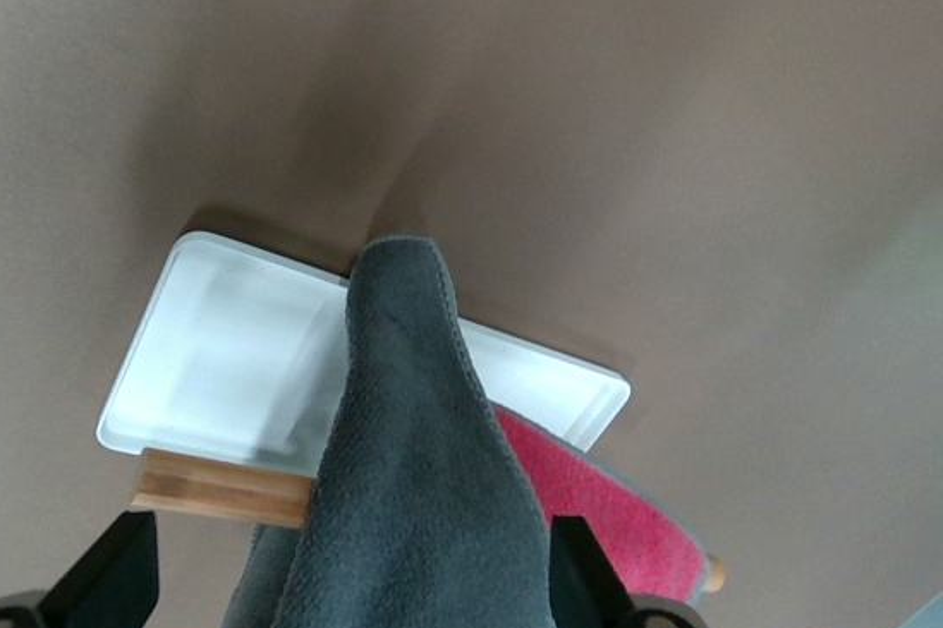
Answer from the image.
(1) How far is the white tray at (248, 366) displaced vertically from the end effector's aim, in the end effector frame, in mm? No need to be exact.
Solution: 13 mm up
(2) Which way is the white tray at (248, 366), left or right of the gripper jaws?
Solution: left
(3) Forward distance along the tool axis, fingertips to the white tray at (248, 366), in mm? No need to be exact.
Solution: 123 mm
